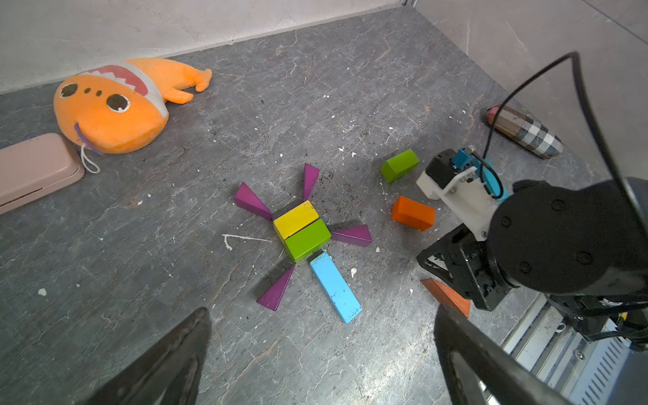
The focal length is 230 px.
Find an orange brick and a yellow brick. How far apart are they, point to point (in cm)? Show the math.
Orange brick: at (413, 213), depth: about 35.4 cm
Yellow brick: at (295, 218), depth: about 31.8 cm
Difference in the image plane: about 18.1 cm
Depth difference = 35.4 - 31.8 = 3.6 cm
Straight-line distance = sqrt(difference in the image plane^2 + depth difference^2) = sqrt(18.1^2 + 3.6^2) = 18.5 cm
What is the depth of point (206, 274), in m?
0.30
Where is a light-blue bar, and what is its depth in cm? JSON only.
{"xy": [334, 286], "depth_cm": 30.3}
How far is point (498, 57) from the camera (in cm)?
61.5
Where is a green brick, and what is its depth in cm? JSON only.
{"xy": [307, 240], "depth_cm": 30.8}
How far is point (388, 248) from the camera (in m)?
0.35
